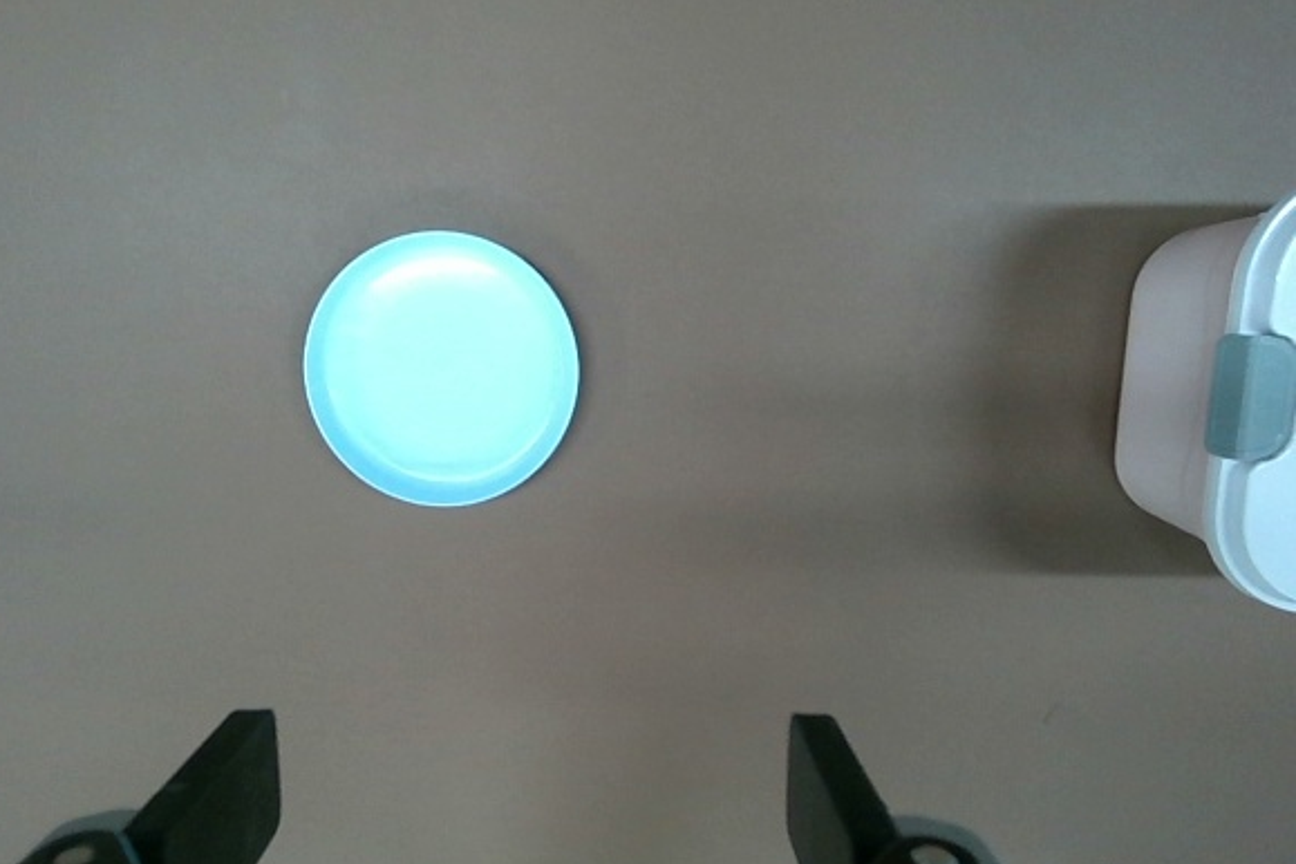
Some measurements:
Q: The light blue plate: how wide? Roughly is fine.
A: 0.19 metres
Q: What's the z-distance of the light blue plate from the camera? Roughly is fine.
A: 0.60 metres
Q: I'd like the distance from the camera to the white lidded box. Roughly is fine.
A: 0.45 metres
